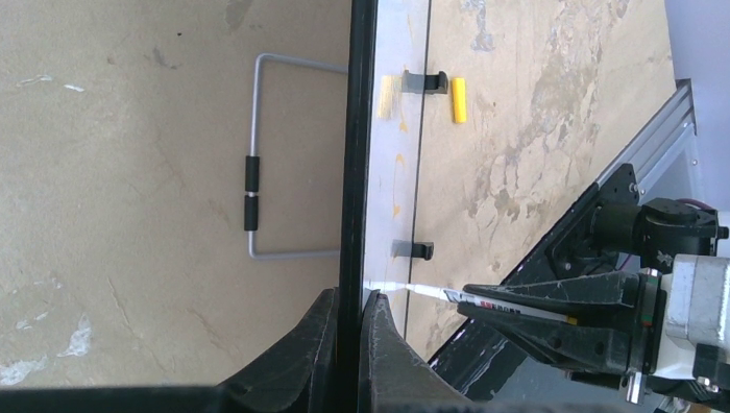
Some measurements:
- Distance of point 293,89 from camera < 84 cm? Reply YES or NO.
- YES.
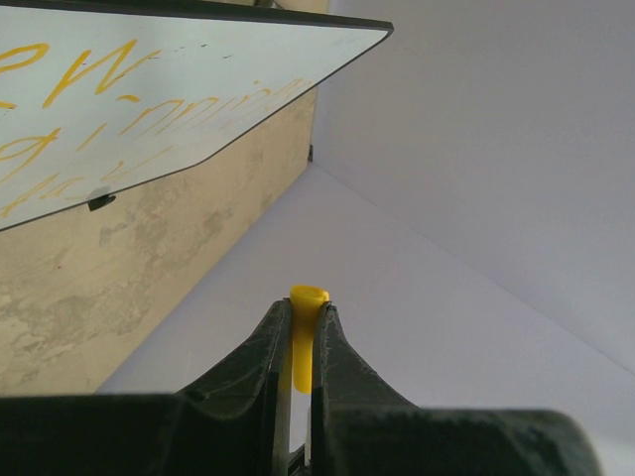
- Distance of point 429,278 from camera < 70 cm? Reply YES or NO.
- NO.
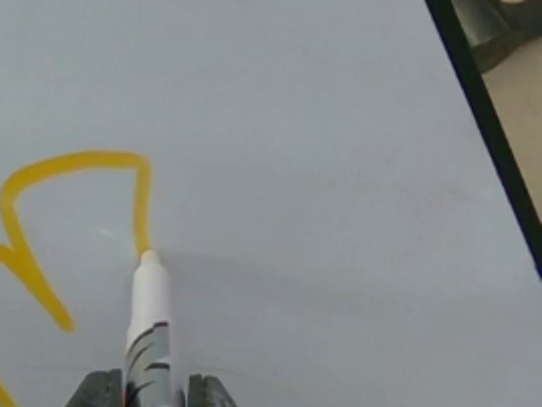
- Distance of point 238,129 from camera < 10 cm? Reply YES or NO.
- NO.
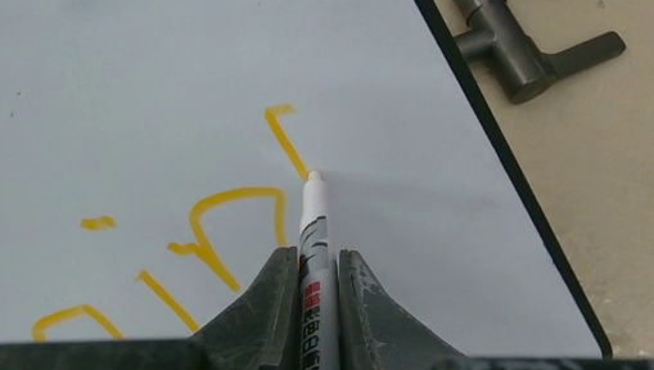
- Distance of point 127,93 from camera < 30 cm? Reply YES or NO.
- YES.
